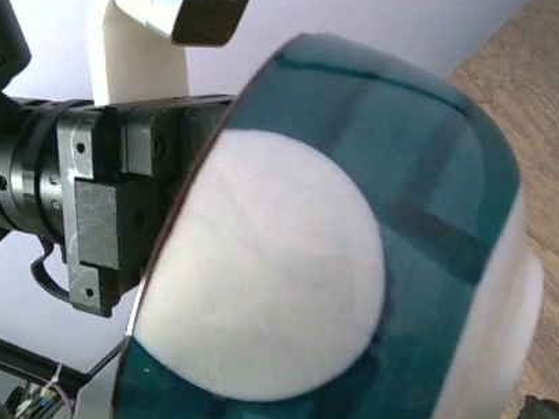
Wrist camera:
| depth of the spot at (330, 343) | 0.081 meters |
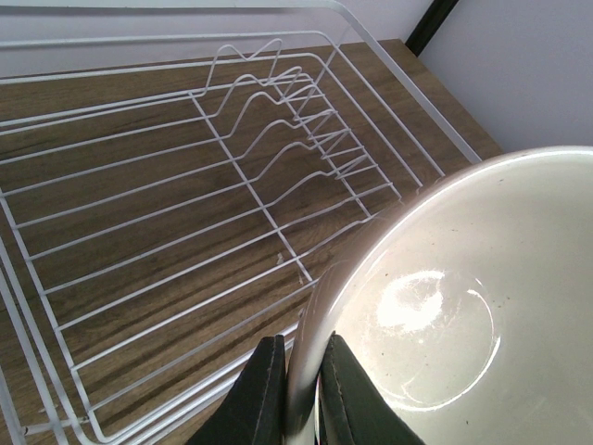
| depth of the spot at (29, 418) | 0.230 meters |
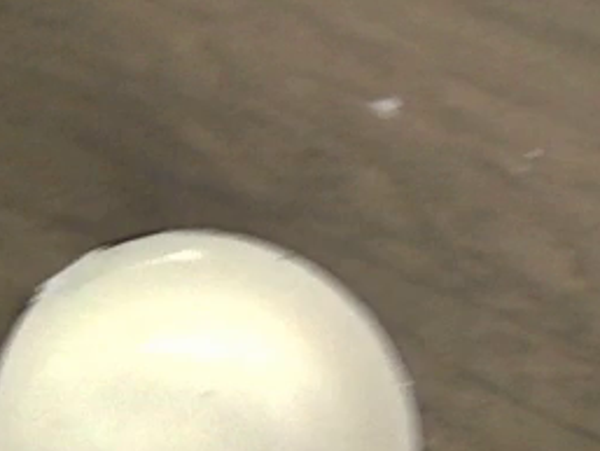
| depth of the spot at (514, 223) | 0.360 meters |
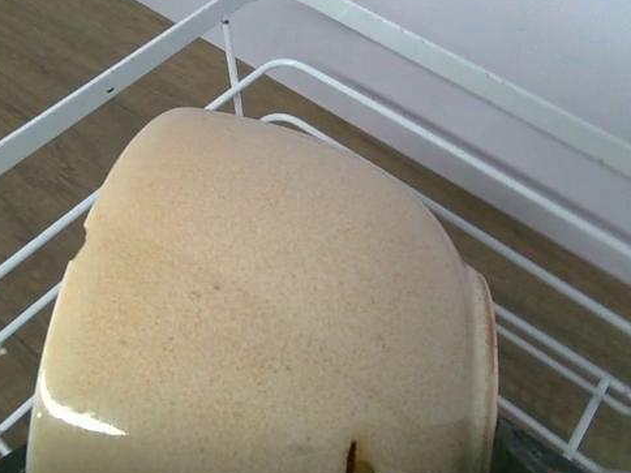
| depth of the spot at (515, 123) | 0.265 meters |
